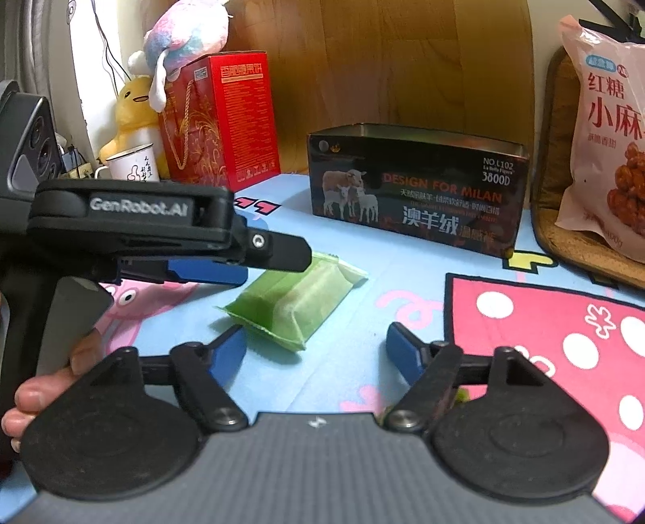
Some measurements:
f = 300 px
How far away does point [360, 38] sit from the point where this was shot? Round it. -> 30 cm.
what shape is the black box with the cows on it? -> It's a long rectangular box.
When you look at this photo, can you tell me which of the two, point [566, 226] or the snack seen at [298, 298], is positioned farther away from the camera that took it? -> Point [566, 226] sits farther back.
Which one is less deep in the scene, point [441, 377] or point [369, 473]? -> That would be point [369, 473].
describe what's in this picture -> A hand-held black gripper with blue fingertip pads points at a small wrapped packet on a cartoon-print cloth, with boxes, a mug, plush toys and a bag of food behind it.
Would you say point [518, 339] is behind the white mug seen at [131, 165], depth-wise, from the camera's view? -> Nope.
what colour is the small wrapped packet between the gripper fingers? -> light green
